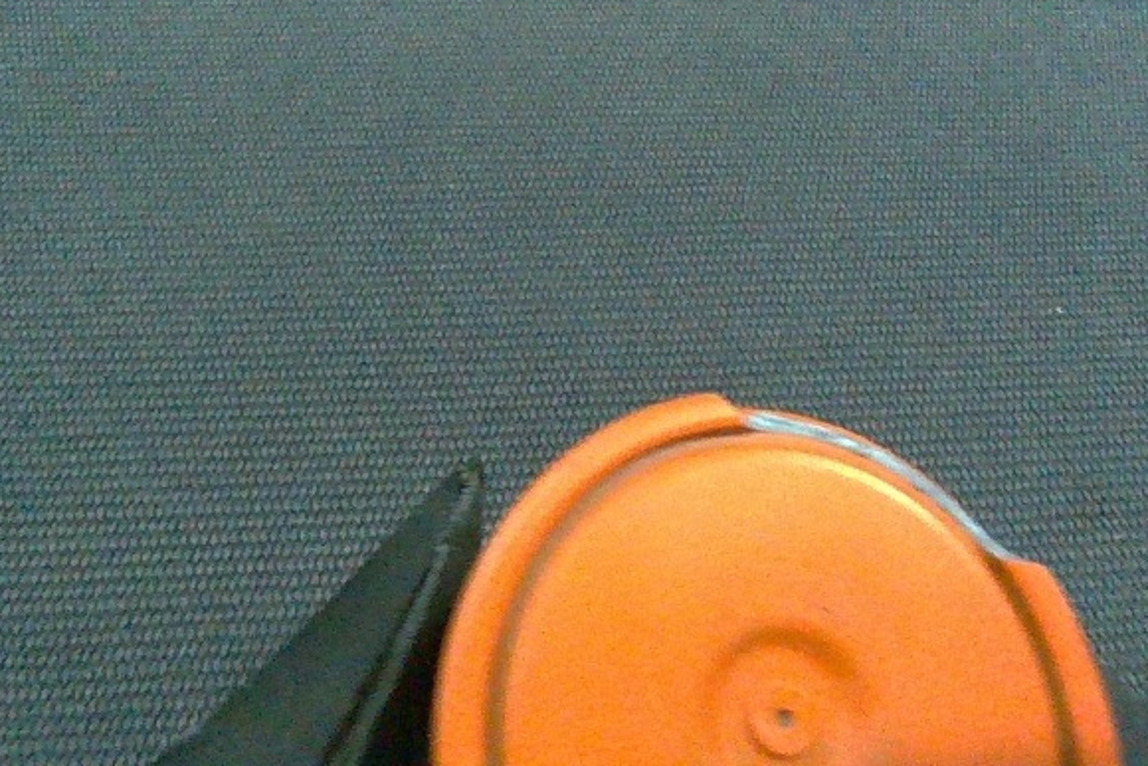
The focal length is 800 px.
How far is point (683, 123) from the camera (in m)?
0.182
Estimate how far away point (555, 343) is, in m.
0.153
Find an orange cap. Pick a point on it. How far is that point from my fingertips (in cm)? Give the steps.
Where the fingertips would meet: pixel (639, 489), depth ~ 10.1 cm
Orange cap: pixel (727, 586), depth ~ 6.5 cm
Forward = object depth - fingertip depth = 6.5 - 10.1 = -3.6 cm
Right of the fingertips ~ 0.4 cm
Down from the fingertips ~ 0.0 cm
Straight-line distance = sqrt(forward**2 + right**2 + down**2) = sqrt((-3.6)**2 + 0.4**2 + 0.0**2) = 3.6 cm
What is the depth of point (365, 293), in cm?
15.6
